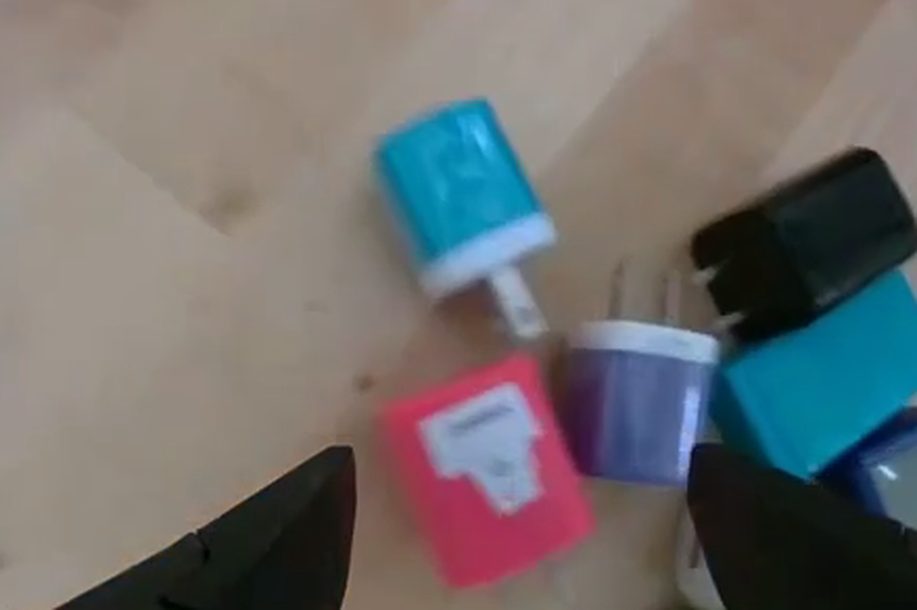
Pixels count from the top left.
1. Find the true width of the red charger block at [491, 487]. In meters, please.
0.032
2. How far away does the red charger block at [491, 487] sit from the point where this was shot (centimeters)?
13.0
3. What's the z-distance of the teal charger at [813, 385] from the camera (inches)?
6.7
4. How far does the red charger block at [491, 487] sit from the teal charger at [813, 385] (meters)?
0.093
